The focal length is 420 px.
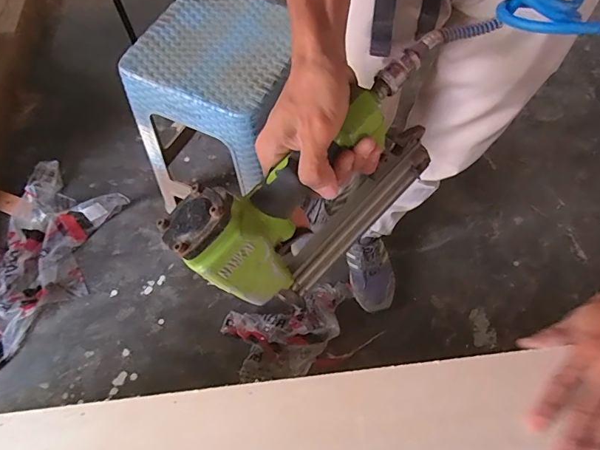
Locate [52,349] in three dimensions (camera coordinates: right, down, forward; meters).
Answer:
(-0.564, 0.287, 0.971)

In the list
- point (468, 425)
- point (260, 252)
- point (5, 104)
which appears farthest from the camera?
point (5, 104)

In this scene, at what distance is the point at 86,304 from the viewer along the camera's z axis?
3.357 ft

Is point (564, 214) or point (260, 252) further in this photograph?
point (564, 214)

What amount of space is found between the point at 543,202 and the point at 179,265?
0.982 meters

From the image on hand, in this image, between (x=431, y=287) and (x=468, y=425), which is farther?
(x=431, y=287)

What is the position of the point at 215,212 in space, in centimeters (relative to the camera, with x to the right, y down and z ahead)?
(-5.9, -0.8, 29.8)

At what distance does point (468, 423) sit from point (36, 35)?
157.7 cm

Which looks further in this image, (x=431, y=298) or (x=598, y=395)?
(x=431, y=298)

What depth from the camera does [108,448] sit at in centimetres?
36.4

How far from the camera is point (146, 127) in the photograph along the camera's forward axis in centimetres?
85.0

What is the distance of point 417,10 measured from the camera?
48.2 cm

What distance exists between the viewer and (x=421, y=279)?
40.68 inches

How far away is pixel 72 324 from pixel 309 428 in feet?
2.728

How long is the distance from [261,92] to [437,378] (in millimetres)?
538

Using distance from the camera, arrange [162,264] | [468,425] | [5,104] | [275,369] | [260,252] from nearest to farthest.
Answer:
[260,252] → [468,425] → [275,369] → [162,264] → [5,104]

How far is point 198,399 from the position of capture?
1.241ft

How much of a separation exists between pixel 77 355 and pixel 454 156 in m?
0.905

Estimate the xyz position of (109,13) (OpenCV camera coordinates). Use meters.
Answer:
(-0.639, -0.711, 1.486)

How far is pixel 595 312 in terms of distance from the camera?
388mm

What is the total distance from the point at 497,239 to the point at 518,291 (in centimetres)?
15.1

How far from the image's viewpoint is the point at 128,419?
37.2cm

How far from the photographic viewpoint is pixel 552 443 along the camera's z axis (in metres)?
0.350
